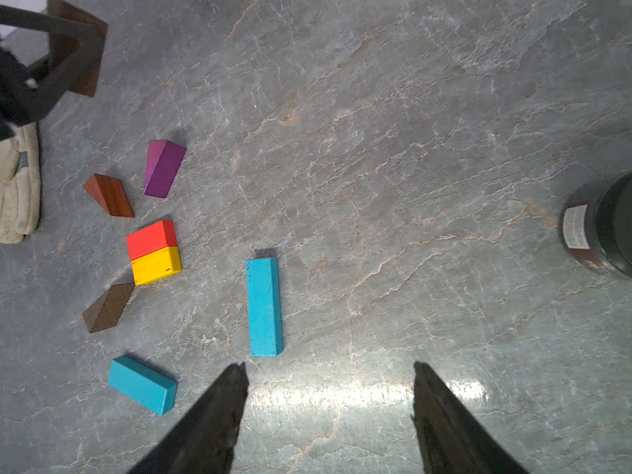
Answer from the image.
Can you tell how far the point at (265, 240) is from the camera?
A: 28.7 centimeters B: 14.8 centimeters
A

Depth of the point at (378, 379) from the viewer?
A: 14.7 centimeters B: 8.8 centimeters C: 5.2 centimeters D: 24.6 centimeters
D

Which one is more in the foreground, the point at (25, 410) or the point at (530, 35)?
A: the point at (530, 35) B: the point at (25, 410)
A

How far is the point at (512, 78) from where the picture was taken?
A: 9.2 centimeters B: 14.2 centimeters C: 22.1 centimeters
C

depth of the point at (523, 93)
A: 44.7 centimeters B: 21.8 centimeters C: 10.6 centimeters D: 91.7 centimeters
B

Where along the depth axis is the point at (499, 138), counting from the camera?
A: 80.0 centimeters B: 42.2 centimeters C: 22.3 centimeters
C

